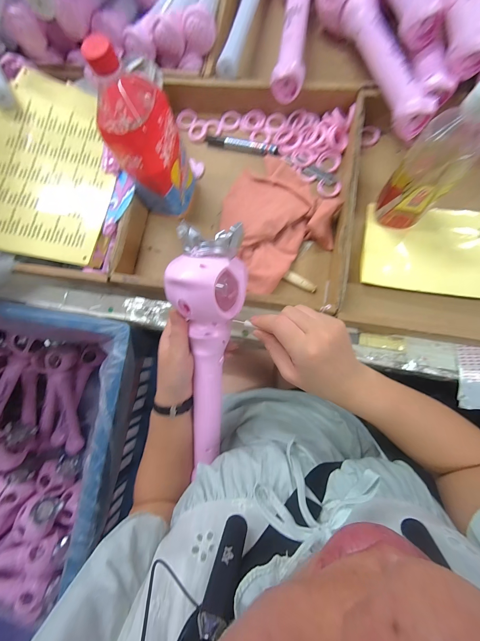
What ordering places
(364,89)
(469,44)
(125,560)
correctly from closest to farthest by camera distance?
(125,560)
(469,44)
(364,89)

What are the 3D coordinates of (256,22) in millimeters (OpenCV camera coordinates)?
(33, -591, 492)

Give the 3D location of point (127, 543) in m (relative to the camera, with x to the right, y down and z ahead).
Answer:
(-0.089, 0.177, 0.197)

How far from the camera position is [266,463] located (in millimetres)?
283

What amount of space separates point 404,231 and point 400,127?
146mm

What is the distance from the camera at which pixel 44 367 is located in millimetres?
692

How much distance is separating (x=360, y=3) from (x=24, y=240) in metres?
0.657

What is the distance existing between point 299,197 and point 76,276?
37.7cm

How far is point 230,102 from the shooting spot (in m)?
0.449

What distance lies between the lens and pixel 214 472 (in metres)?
0.280

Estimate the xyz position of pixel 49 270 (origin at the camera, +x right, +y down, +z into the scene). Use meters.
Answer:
(-0.307, -0.081, 0.400)

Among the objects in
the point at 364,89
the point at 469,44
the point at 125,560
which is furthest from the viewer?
the point at 364,89

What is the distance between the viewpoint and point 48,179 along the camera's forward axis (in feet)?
1.380

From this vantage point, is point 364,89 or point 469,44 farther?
point 364,89

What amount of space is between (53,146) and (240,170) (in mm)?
327

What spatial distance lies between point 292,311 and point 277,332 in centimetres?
2.8

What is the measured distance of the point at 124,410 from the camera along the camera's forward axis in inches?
16.35

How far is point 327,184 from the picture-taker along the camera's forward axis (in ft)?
1.391

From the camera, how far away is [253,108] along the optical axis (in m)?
0.450

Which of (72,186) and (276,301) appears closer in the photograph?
(276,301)

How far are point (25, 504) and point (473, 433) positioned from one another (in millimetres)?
988

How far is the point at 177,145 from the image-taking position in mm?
350

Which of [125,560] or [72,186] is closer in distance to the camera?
[125,560]
